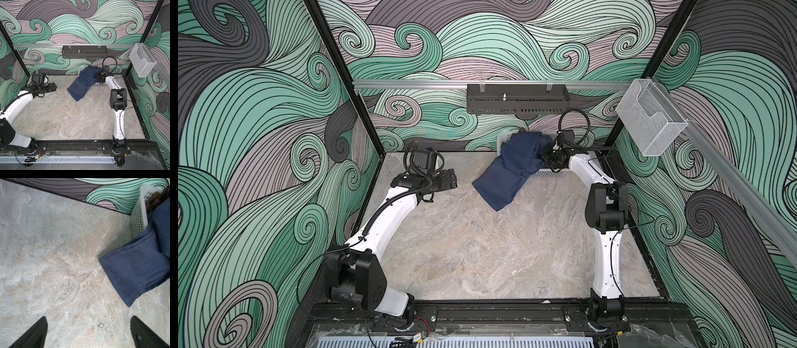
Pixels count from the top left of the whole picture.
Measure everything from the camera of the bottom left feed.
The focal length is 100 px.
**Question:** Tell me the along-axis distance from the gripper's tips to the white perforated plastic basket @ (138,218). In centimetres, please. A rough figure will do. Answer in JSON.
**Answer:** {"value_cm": 32}

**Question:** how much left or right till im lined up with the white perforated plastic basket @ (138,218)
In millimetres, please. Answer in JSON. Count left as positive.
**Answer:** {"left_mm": -183}

